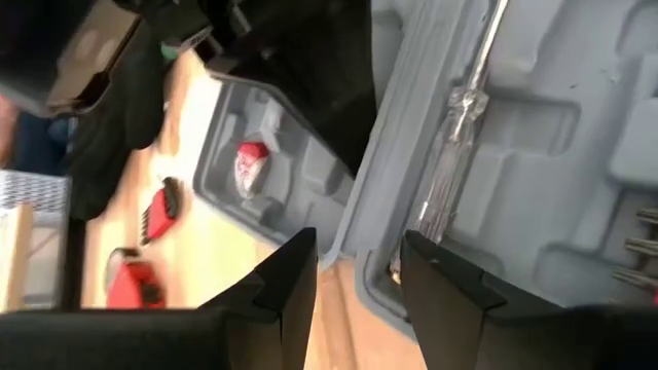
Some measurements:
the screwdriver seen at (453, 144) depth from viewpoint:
5.1 inches.
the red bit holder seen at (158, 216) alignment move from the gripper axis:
6.7 inches left / 2.9 inches down.
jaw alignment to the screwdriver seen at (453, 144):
1.5 inches right / 1.1 inches up.
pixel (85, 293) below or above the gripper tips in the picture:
Below.
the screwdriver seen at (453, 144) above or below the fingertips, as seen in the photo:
Above.
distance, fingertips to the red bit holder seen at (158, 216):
10.2 inches.
